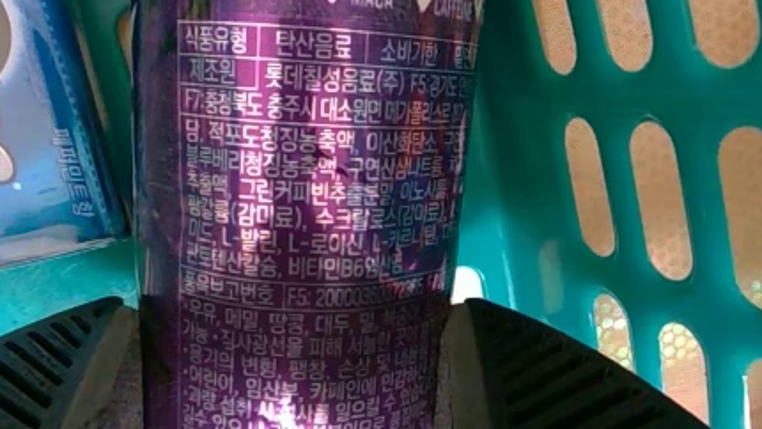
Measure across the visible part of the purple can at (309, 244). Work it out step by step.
Actual span ≈ 4.9 cm
Edge pixels: (139, 244), (456, 244)
Apparent span = 456 − 139 = 317 px
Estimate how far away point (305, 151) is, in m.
0.090
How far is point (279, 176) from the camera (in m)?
0.091
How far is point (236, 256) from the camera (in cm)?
9.4
